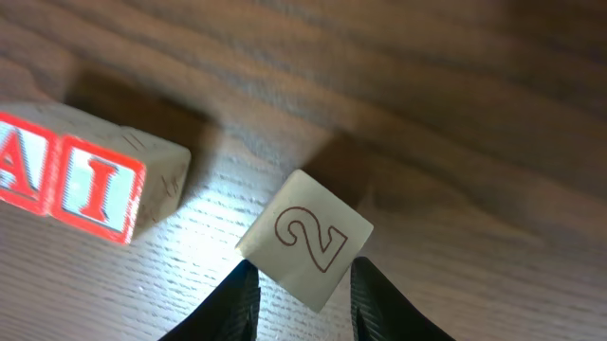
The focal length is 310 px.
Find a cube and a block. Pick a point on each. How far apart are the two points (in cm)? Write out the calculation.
Cube: pixel (120, 175), depth: about 9.5 cm
Block: pixel (302, 242), depth: about 9.2 cm
Gap across the image: about 6.0 cm
Depth gap = 9.5 - 9.2 = 0.3 cm
Straight-line distance = sqrt(gap across the image^2 + depth gap^2) = sqrt(6.0^2 + 0.3^2) = 6.0 cm
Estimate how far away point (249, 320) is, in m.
0.082
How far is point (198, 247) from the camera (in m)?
0.131
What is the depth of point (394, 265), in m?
0.121
